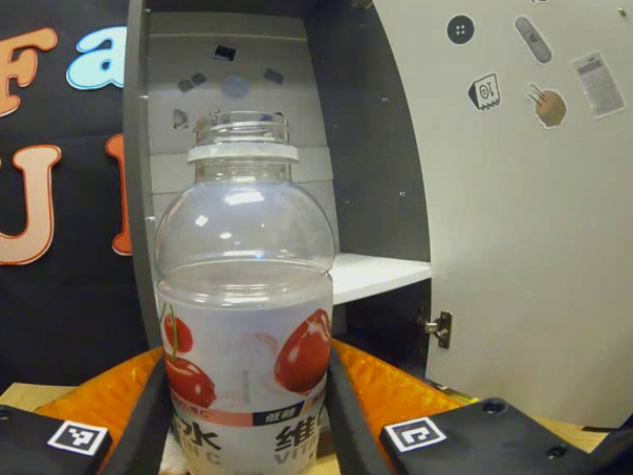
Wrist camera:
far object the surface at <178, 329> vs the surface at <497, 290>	The surface at <497, 290>.
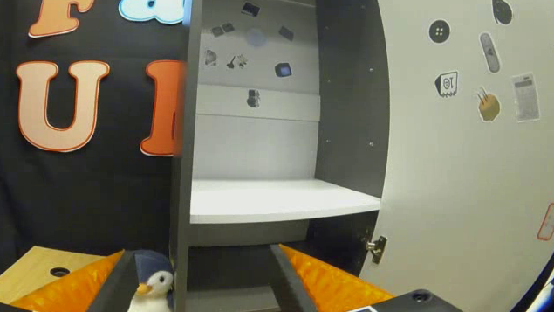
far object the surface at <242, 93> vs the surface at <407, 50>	The surface at <242, 93>.
